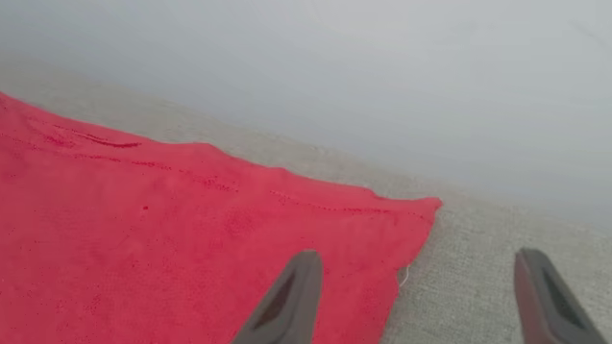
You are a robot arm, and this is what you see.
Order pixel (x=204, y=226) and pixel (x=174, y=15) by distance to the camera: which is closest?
Pixel (x=204, y=226)
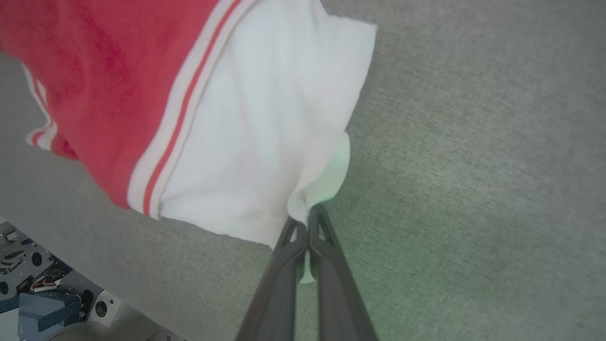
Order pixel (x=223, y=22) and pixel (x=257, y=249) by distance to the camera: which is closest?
Pixel (x=223, y=22)
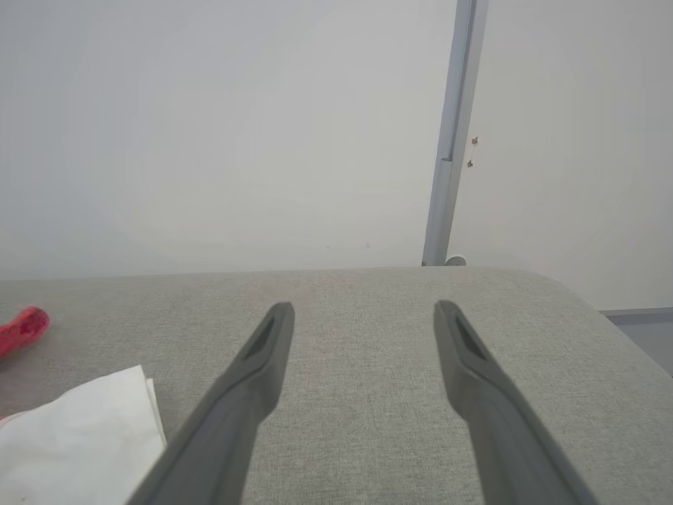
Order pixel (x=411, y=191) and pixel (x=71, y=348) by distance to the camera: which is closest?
Pixel (x=71, y=348)
